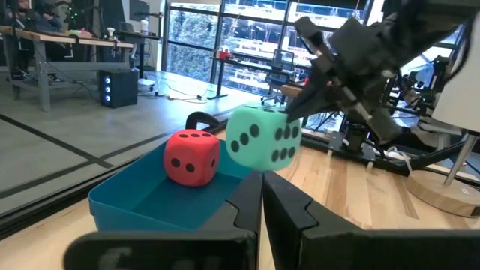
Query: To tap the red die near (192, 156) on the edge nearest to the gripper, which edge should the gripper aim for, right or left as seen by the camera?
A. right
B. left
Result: A. right
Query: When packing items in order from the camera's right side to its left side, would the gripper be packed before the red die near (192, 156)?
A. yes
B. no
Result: A. yes
